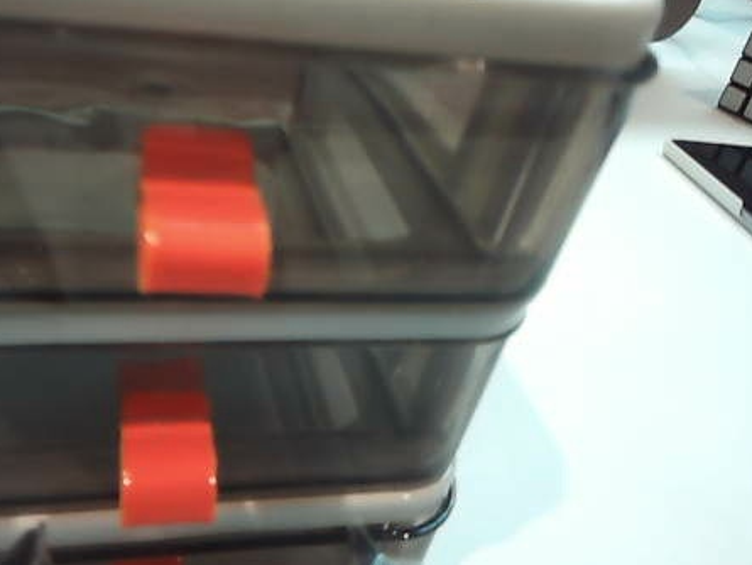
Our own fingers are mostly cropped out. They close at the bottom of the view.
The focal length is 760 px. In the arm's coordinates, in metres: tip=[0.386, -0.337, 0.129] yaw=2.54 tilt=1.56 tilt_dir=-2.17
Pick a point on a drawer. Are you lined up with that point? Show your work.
Drawer: pixel (39, 208)
Going straight down, the gripper lands: below the image
Error right in the image ~ -0.028 m
Error up in the image ~ 0.030 m
Image right, in the arm's axes = (cos(yaw), sin(yaw)) = (cos(2.54), sin(2.54)) = (-0.824, 0.566)
Image up, in the arm's axes = (-sin(yaw), cos(yaw)) = (-0.566, -0.824)
Move = error right * image right + error up * image up = -0.028 * (-0.824, 0.566) + 0.030 * (-0.566, -0.824) = (0.006, -0.041) m
Goal = tip + move = (0.386, -0.337) + (0.006, -0.041) = (0.392, -0.378) m
Length of the move = sqrt(0.006**2 + (-0.041)**2) = 0.041 m
Lined up (within 0.02 m)? 0.041 >= 0.02, so no
